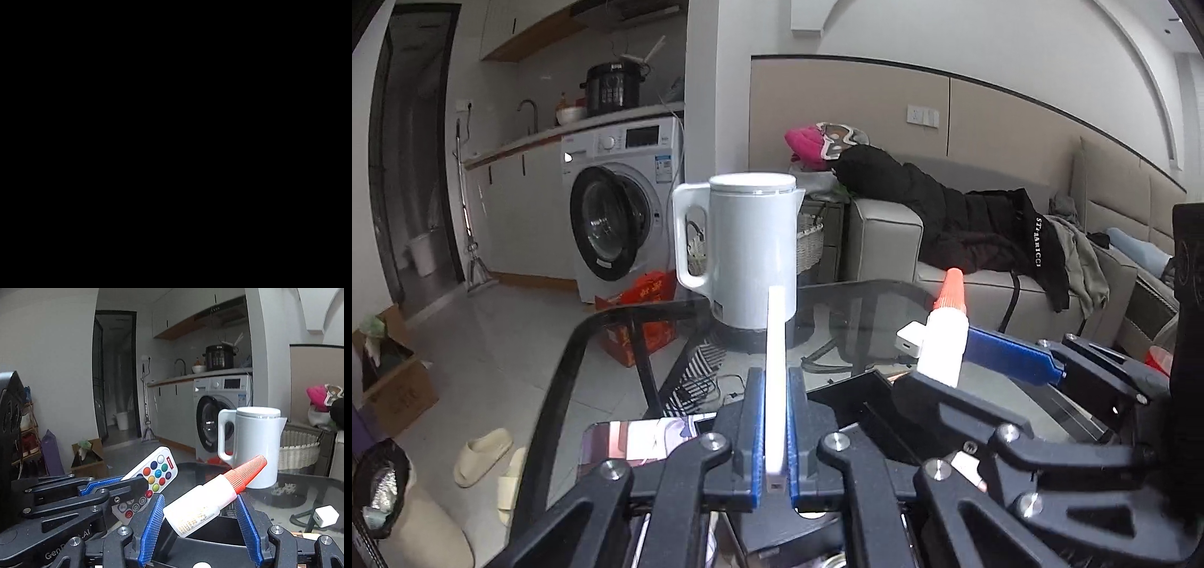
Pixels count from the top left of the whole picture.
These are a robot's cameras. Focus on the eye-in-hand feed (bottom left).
Q: Between the white charger @ (326, 515) and the spot at pixel (120, 548), how far is it? No need to be exact. Reply in plain English.
A: About 41 centimetres, straight-line.
Q: Compare the depth of the white kettle @ (256, 448) and the red cap @ (247, 475); which is closer to the camera? Reply in plain English.
A: It looks like the red cap is nearer.
Q: Which is closer to where the photo was taken from, the spot at pixel (241, 387) or the white charger @ (326, 515)? Reply in plain English.
A: The white charger @ (326, 515).
